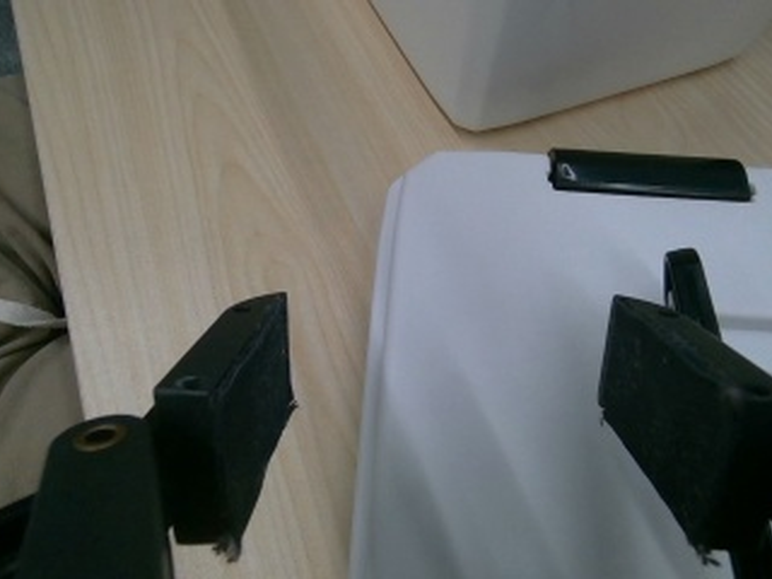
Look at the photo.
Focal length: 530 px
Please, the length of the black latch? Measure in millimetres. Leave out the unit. 69
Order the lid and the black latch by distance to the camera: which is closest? lid
